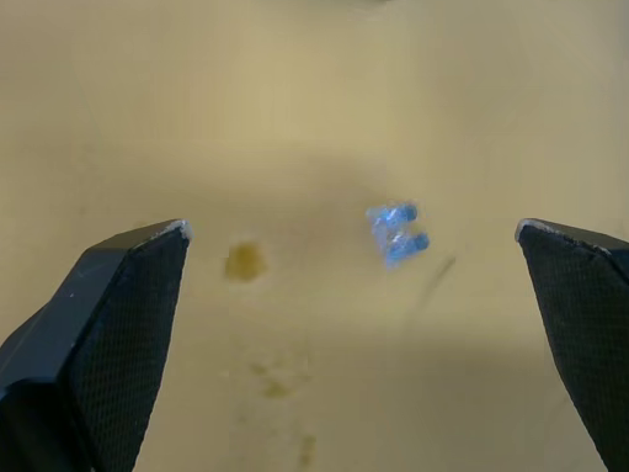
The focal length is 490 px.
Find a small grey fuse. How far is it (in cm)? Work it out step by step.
Pixel: (396, 236)
Edges: (389, 207), (408, 257)
Span in pixels = sqrt((408 - 389)^2 + (257 - 207)^2) = 53 px
Real span: about 1.6 cm
Depth = focal length * real span / span in pixels = 490 * 1.6 / 53 = 14.8 cm
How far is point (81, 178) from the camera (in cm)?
11.5
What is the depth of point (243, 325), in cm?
12.0
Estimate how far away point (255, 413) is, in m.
0.11
